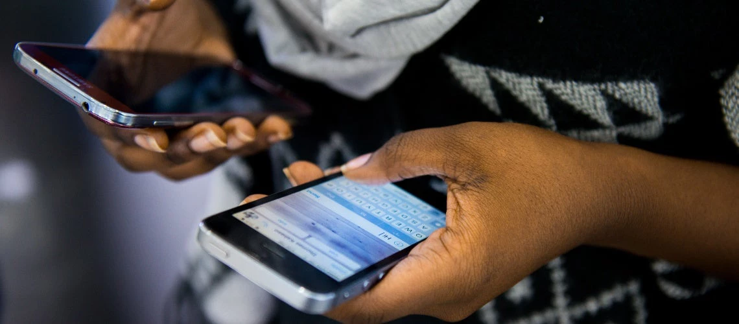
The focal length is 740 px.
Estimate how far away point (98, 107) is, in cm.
27.2
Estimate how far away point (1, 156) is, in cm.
41.4
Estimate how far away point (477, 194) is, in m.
0.257
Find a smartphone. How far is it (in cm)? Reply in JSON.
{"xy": [155, 85], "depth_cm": 33.1}
